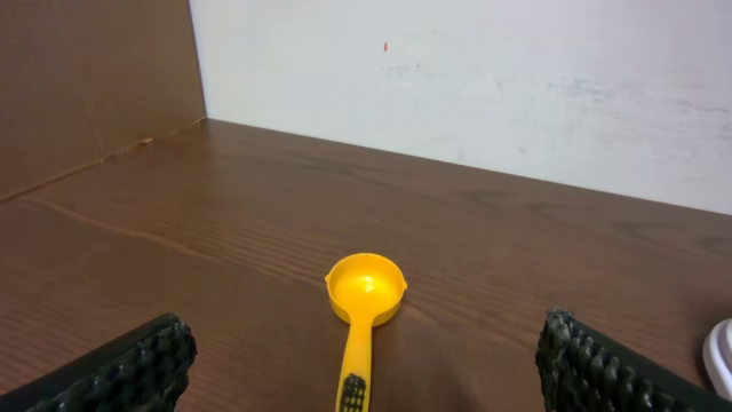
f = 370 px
[request] In the direction the fingers point, how far is the yellow scoop ahead of the jaws in m?
[reply] approx. 0.196 metres
[request] lateral offset of the yellow scoop from the gripper fingers in m?
[reply] left by 0.003 metres
